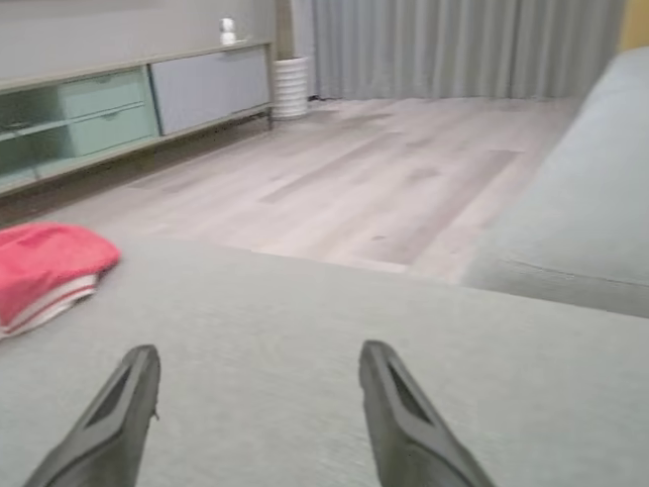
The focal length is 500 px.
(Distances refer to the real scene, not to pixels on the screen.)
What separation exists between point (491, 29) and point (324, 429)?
370.7 cm

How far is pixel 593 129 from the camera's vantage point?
39.25 inches

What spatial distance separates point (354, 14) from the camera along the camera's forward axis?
389.1 centimetres

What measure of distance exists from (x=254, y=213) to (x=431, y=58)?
2.457 m

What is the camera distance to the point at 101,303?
409mm

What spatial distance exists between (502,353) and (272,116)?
3205mm

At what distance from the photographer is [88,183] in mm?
2354

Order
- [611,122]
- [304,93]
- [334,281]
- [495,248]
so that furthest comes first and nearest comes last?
[304,93] > [611,122] > [495,248] > [334,281]

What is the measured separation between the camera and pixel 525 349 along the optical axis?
319mm

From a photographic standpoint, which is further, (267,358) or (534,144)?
(534,144)

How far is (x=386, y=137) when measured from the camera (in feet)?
9.016

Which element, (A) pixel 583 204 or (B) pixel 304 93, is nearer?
(A) pixel 583 204

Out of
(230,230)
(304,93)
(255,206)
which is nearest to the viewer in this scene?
(230,230)

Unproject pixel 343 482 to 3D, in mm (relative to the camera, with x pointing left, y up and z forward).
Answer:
(-10, -110, 220)

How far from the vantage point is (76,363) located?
1.063 feet

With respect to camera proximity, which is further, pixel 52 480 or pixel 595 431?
pixel 595 431

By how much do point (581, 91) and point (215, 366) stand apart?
11.780 feet

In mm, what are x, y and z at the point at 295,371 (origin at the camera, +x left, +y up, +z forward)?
(18, -79, 301)

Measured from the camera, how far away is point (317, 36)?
4.082m

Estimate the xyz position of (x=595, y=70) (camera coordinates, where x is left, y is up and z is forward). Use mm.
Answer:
(-1572, 999, 3314)

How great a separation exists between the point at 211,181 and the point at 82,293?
6.093 ft

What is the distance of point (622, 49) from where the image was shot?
255.2 centimetres

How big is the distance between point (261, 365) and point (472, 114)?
303.1cm
